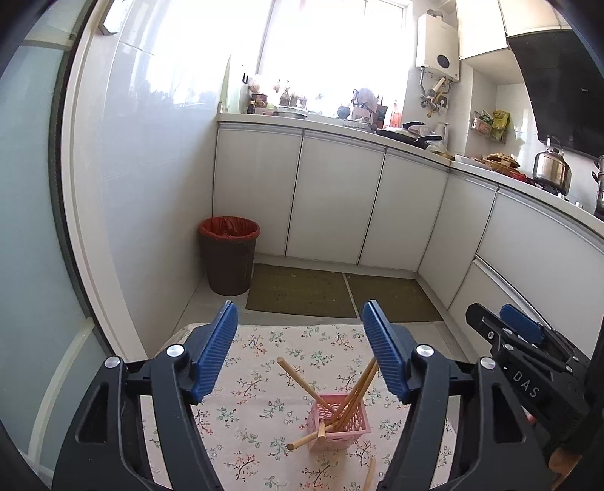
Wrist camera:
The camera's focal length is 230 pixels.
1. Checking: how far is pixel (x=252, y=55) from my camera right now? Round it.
1.14 m.
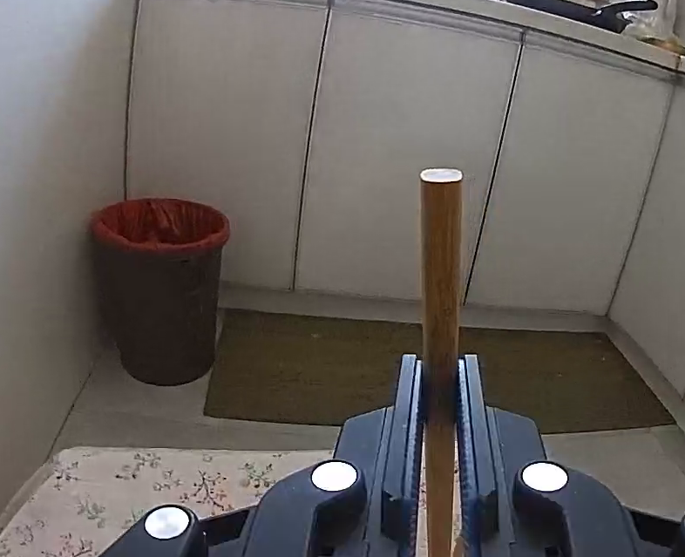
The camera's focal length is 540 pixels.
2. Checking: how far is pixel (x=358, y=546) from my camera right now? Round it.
0.07 m.
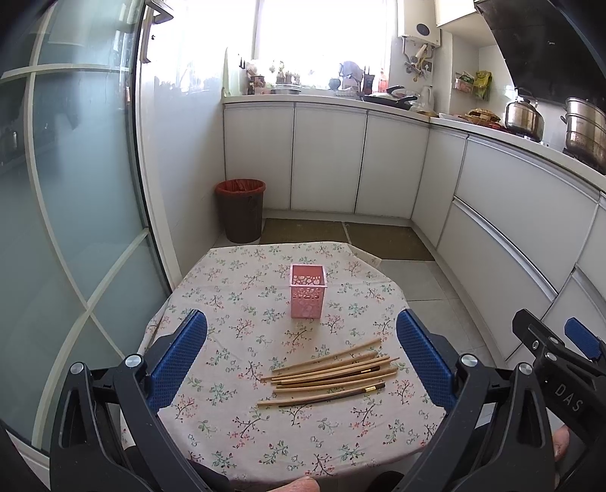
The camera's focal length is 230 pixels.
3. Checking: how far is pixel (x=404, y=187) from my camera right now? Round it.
1.34 m.
